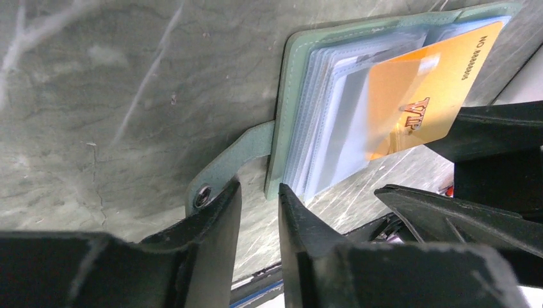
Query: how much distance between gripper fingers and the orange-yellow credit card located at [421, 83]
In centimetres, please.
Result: approx 9.4 cm
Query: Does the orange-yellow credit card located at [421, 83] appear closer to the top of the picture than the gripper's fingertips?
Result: yes
